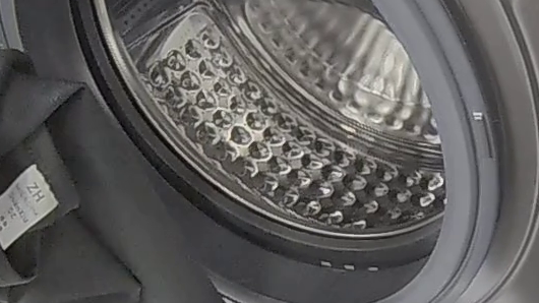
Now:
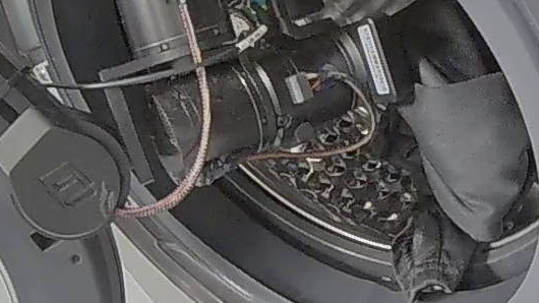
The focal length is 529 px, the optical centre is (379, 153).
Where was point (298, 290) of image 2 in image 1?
[240, 273]
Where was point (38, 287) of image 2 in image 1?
out of view
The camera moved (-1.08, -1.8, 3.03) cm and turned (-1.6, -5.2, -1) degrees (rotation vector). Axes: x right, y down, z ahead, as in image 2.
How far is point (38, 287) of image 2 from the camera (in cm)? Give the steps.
Match in image 1: out of view, so can't triangulate
Depth ~ 35.6 cm
